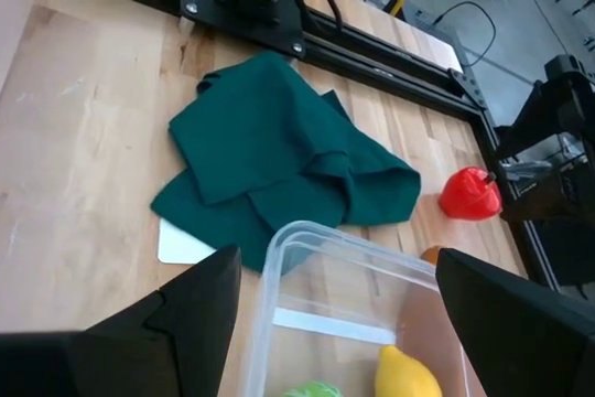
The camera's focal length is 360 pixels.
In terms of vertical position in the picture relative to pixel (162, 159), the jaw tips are further down.
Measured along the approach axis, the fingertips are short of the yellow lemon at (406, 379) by 8.5 cm.
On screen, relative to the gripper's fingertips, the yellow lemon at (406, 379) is lower.
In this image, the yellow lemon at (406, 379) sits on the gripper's right.
